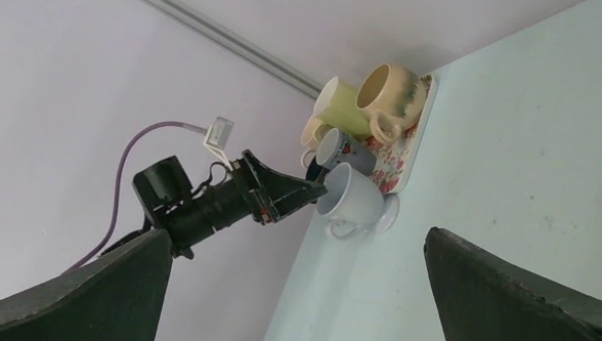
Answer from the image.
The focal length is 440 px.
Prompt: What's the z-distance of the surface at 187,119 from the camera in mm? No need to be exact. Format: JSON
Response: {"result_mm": 903}

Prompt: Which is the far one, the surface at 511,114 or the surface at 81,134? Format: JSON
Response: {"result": "surface at 81,134"}

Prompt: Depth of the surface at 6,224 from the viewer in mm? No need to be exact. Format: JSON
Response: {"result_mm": 763}

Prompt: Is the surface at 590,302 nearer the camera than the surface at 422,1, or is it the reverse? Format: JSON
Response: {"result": "surface at 590,302"}

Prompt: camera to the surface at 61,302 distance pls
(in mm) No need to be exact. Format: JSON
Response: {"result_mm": 84}

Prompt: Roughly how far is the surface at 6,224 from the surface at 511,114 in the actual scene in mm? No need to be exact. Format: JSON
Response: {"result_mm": 820}

